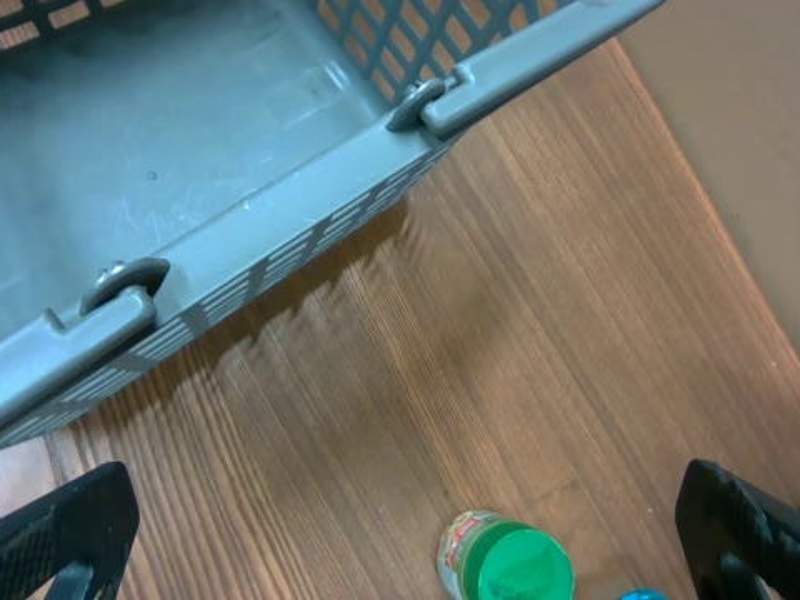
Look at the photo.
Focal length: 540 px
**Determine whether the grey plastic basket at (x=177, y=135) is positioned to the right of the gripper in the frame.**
nope

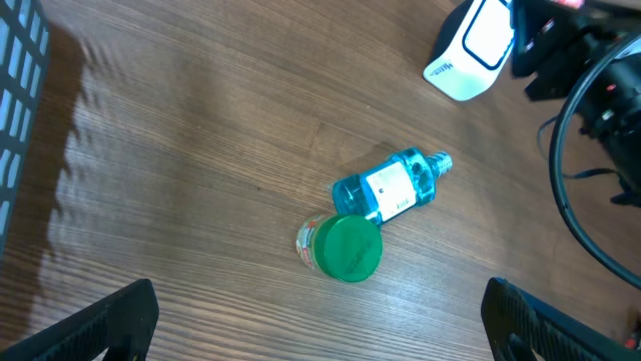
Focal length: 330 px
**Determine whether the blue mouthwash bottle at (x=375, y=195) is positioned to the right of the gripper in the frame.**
yep

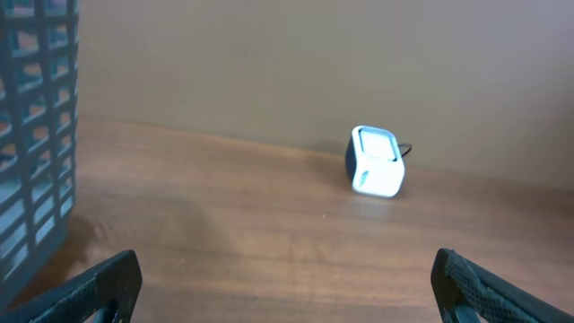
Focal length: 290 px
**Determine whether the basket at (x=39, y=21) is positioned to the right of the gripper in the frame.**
nope

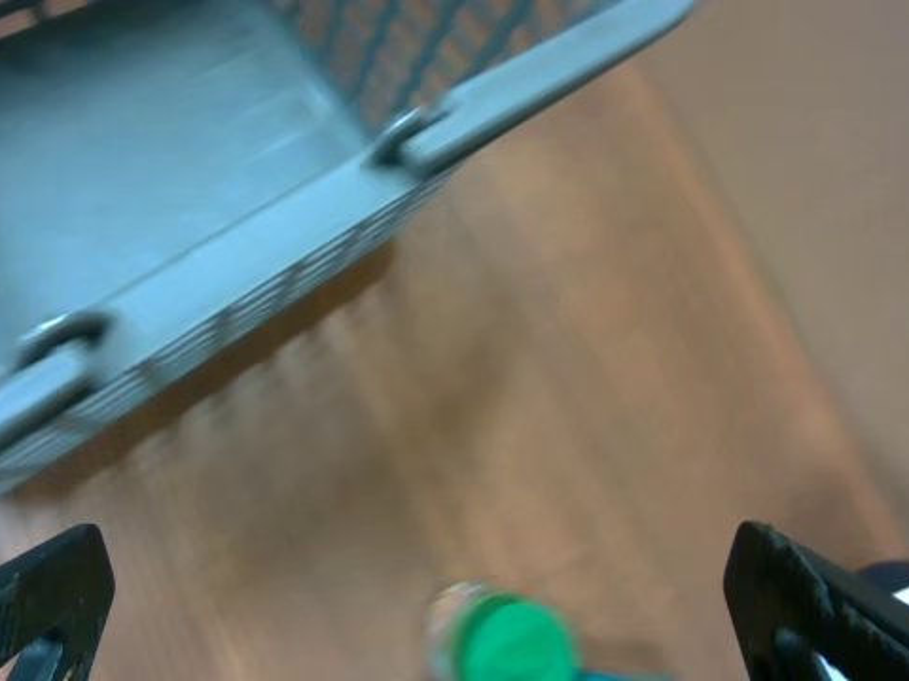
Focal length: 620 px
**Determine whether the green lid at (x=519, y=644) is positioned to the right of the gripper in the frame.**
yep

